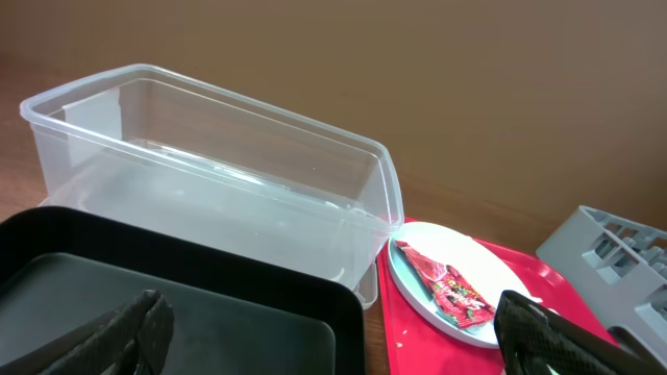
- Which side of the frame, right or left, holds the red wrapper?
- right
- Would swinging the camera right bring the red wrapper closer to the middle of the image?
- yes
